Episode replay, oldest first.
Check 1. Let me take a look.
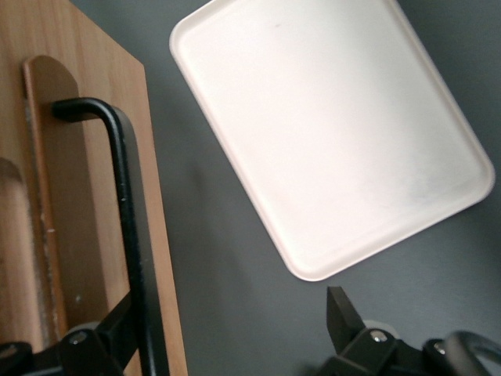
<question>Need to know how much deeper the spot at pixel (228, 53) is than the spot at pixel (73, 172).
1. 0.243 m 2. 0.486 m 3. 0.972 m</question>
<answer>1</answer>
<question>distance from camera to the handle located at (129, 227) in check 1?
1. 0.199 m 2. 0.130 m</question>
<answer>2</answer>
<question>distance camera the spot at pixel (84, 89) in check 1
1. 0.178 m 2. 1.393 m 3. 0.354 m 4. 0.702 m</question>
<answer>1</answer>
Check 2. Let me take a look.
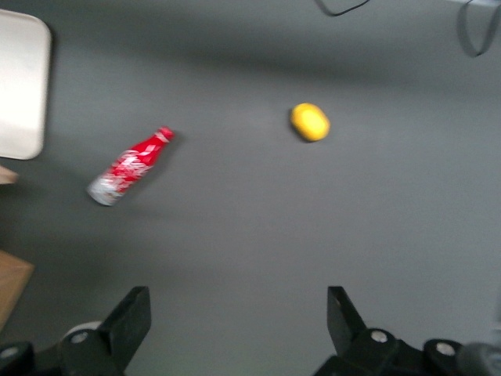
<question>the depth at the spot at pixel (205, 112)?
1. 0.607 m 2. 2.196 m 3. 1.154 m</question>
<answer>1</answer>
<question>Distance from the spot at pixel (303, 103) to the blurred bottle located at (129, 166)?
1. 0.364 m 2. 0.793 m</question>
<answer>1</answer>
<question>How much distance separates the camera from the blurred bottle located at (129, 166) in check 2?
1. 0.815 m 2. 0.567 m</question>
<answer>2</answer>
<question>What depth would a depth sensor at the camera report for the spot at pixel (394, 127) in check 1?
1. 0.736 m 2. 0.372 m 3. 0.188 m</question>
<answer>2</answer>
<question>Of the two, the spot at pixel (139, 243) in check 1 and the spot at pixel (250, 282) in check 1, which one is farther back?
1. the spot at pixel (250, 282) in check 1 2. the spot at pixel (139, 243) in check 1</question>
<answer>1</answer>
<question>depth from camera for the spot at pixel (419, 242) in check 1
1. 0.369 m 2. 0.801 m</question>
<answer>1</answer>
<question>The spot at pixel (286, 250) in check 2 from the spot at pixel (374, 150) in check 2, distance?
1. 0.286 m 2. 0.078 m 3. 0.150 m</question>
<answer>1</answer>
